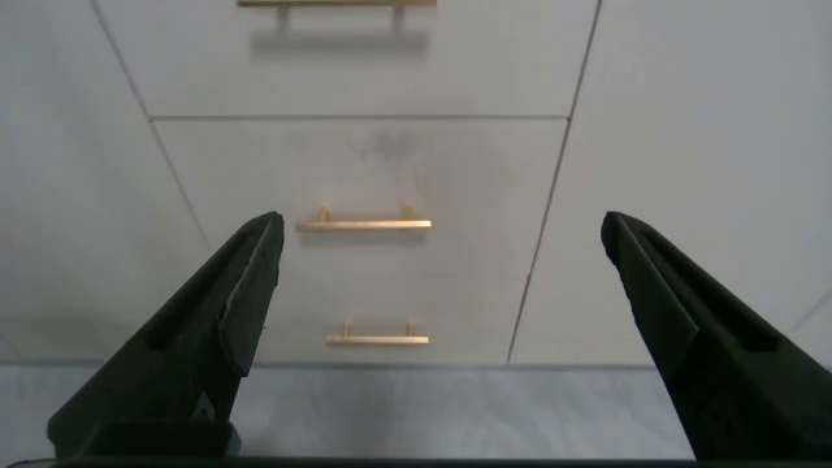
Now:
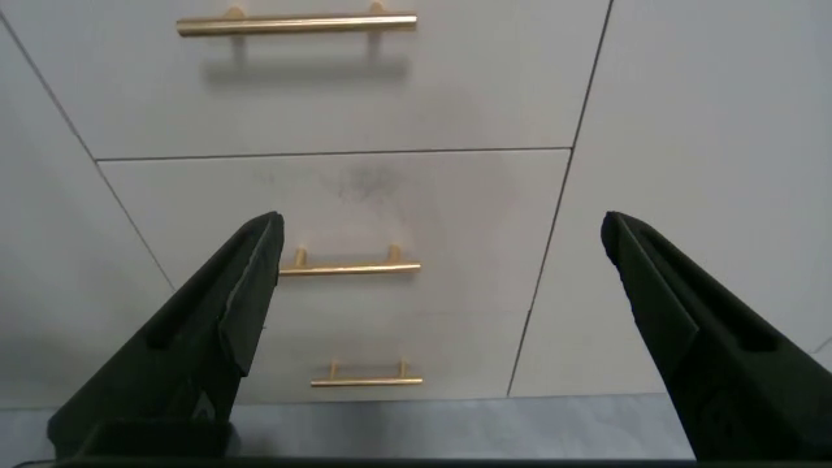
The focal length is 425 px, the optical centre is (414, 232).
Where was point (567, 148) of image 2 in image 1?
[564, 118]
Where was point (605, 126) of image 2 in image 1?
[598, 99]
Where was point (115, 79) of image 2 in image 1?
[176, 45]
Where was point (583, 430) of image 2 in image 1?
[578, 400]
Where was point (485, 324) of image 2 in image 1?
[488, 289]
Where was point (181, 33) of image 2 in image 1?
[238, 3]
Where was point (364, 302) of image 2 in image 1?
[378, 262]
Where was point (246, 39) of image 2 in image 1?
[290, 10]
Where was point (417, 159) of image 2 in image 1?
[432, 124]
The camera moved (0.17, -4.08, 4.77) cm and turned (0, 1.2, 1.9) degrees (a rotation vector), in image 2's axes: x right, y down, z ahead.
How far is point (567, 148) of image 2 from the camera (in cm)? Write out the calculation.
Same point in image 1: (564, 118)
Lens distortion: small
Corrected for the turn = (564, 118) rotated by (0, -1.2, -1.9) degrees = (550, 114)
Parallax in y = 114 − 148 = -34 px
Pixels from centre = 114 − 232 = -118 px
Depth = (focal length × move down − pixels from centre × move ahead) / parallax = (425 × (-4.08) − (-118) × 4.77) / (-34) = (-1734 − (-562.86)) / (-34) = -1171.14 / (-34) = 34.4 cm
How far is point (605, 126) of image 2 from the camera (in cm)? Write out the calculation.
Same point in image 1: (598, 99)
Lens distortion: small
Corrected for the turn = (598, 99) rotated by (0, -1.2, -1.9) degrees = (583, 94)
Parallax in y = 94 − 126 = -32 px
Pixels from centre = 94 − 232 = -138 px
Depth = (focal length × move down − pixels from centre × move ahead) / parallax = (425 × (-4.08) − (-138) × 4.77) / (-32) = (-1734 − (-658.26)) / (-32) = -1075.74 / (-32) = 33.6 cm
